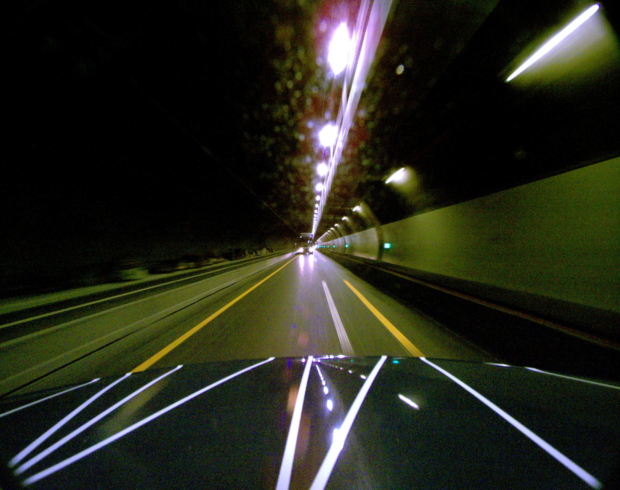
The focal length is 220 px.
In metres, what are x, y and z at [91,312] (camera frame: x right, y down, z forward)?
(-6.21, 1.82, 6.15)

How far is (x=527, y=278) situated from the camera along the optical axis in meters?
6.02

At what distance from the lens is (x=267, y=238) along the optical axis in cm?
5150

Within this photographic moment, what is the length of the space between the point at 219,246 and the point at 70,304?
60.3 feet

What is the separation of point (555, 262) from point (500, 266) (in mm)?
1577

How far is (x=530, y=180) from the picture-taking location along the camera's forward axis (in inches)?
223

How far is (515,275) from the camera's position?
21.0ft

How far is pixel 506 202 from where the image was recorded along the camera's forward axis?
6497 mm

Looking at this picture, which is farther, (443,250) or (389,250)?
(389,250)

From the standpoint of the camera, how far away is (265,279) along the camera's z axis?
11.1 m

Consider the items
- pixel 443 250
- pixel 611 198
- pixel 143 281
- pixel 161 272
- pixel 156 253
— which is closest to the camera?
pixel 611 198

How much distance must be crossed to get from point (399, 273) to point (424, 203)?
3.70 meters

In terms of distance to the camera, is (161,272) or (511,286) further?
(161,272)

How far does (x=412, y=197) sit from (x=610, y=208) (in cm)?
706

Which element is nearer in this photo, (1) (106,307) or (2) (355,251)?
(1) (106,307)

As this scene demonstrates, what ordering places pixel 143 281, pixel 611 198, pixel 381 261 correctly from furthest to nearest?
pixel 381 261 → pixel 143 281 → pixel 611 198

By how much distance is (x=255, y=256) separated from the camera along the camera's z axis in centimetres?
3610

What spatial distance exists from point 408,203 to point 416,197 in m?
1.19

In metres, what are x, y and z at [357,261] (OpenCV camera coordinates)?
(4.47, 1.33, 20.88)

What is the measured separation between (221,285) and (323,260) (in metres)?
15.8

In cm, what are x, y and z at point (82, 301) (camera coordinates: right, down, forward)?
(-792, 187, 754)

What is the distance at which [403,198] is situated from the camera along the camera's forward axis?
12.1 m

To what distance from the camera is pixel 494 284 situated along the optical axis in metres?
7.03
